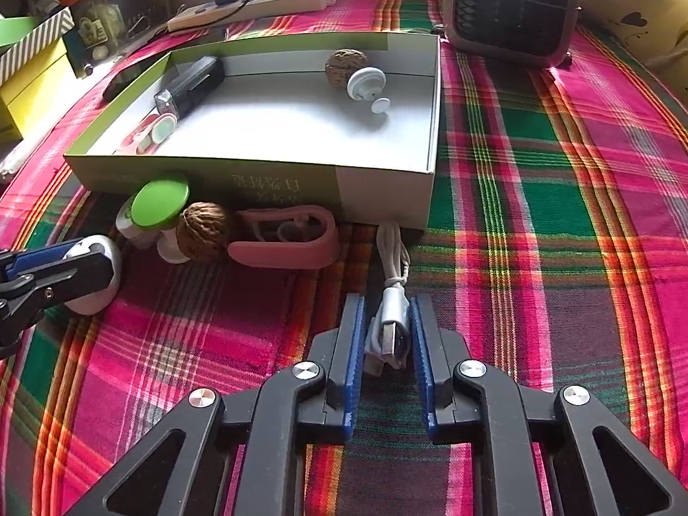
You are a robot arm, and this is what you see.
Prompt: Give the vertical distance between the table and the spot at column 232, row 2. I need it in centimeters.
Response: It's 2.5 cm up.

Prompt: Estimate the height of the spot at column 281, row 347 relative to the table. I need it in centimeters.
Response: It's 0.0 cm up.

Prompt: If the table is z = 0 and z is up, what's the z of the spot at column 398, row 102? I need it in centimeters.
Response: Its height is 0.0 cm.

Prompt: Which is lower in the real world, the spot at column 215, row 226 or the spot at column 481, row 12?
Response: It's the spot at column 215, row 226.

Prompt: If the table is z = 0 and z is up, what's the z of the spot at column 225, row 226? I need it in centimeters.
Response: It's 2.2 cm up.

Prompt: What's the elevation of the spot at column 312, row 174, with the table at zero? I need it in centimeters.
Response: It's 3.1 cm up.

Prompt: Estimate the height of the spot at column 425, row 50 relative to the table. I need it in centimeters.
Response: Its height is 2.6 cm.

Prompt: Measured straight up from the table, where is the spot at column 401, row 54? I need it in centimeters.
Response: It's 2.2 cm up.

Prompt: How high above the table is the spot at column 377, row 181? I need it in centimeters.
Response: Its height is 3.0 cm.

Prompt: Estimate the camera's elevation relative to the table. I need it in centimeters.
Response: The camera is at 12.3 cm.

